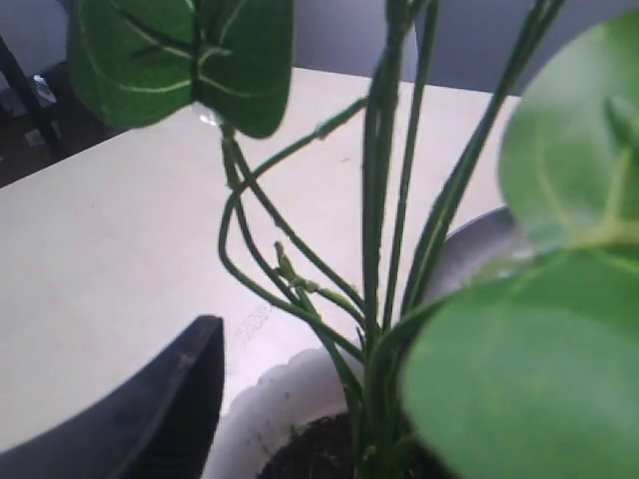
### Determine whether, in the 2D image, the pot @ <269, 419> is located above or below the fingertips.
In the 2D image, the pot @ <269, 419> is below the fingertips.

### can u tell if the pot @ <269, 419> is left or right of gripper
Left, I think.

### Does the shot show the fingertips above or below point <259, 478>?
The fingertips appear above point <259, 478> in the shot.

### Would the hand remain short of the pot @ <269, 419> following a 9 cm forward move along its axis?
Nope

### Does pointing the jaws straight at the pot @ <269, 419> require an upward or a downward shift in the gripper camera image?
The answer is down.

